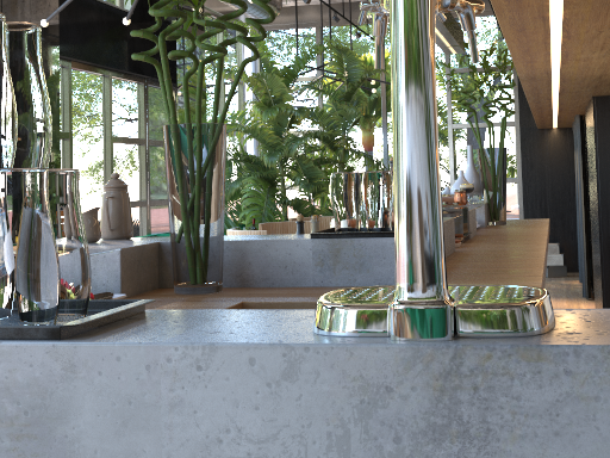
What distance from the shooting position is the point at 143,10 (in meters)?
11.7

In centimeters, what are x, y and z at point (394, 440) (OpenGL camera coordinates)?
(10, -23, -119)

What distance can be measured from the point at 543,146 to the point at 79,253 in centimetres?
1405

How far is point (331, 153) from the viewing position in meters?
12.7

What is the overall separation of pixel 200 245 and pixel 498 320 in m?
2.08

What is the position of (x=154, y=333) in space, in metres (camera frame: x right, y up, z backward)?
(-0.19, -0.13, -1.33)

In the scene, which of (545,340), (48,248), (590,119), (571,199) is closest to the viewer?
(545,340)

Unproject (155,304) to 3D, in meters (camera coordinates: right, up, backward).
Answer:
(-0.42, -0.21, -3.02)

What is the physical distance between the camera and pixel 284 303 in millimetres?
3000

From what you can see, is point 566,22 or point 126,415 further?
point 566,22

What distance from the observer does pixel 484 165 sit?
7090mm

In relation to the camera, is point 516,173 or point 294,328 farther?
point 516,173

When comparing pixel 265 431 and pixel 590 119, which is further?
pixel 590 119

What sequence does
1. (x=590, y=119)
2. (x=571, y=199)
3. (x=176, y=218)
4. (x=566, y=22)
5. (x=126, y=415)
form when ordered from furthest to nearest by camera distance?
(x=571, y=199), (x=590, y=119), (x=566, y=22), (x=176, y=218), (x=126, y=415)

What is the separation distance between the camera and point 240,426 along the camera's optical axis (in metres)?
1.23

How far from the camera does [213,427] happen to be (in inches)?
48.9

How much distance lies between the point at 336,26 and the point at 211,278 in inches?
511

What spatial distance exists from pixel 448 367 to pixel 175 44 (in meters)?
11.1

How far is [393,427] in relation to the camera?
1.19 metres

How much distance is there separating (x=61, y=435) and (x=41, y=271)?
20 cm

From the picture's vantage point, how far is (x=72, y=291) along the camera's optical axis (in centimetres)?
146

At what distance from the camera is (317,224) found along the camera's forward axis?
3.88 m

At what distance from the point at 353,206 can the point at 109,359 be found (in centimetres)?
219
